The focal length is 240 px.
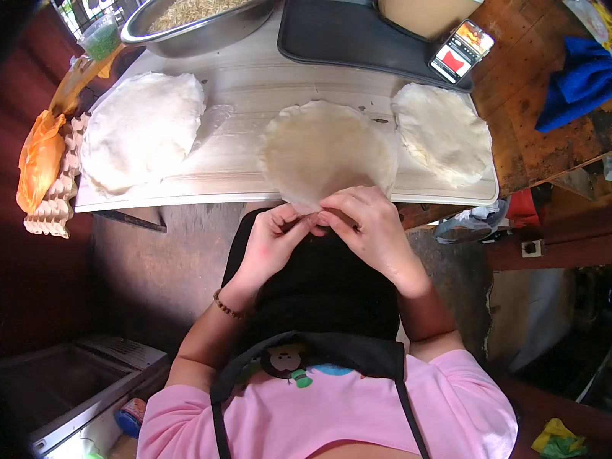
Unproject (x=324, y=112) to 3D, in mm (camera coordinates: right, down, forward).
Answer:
(28, -192, 351)

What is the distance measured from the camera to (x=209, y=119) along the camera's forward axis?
32.8cm

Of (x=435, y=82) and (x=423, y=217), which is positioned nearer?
(x=435, y=82)

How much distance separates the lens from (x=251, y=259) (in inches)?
10.99

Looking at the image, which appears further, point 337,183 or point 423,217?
point 423,217

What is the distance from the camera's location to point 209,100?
1.169 feet

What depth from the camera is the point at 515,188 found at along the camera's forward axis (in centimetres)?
30.5

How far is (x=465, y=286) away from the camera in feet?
3.51

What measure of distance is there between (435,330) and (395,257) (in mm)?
169

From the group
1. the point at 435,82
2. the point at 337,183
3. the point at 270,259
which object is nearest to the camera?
the point at 270,259

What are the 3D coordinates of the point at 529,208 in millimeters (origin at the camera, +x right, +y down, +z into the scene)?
(788, -76, 544)

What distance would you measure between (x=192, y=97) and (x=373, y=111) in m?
0.29

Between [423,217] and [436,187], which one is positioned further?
[423,217]

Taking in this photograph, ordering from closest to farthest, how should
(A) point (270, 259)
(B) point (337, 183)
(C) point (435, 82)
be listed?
(A) point (270, 259) → (B) point (337, 183) → (C) point (435, 82)

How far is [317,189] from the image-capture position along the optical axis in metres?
0.33

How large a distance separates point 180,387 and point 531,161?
625 mm

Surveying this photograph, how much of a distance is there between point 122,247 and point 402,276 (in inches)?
53.36

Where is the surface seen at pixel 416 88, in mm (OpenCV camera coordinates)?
(199, -262, 341)

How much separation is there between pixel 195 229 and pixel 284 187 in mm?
906

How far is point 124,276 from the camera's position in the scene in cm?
96.4

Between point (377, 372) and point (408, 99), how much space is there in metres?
0.42

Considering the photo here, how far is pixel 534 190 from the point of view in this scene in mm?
517

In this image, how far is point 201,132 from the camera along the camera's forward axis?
12.86 inches
